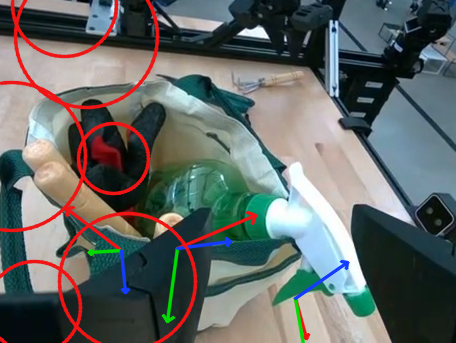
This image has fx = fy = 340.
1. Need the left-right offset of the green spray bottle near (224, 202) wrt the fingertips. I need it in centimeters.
2.7 to the left
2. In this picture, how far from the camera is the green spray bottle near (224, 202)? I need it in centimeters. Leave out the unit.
23.5
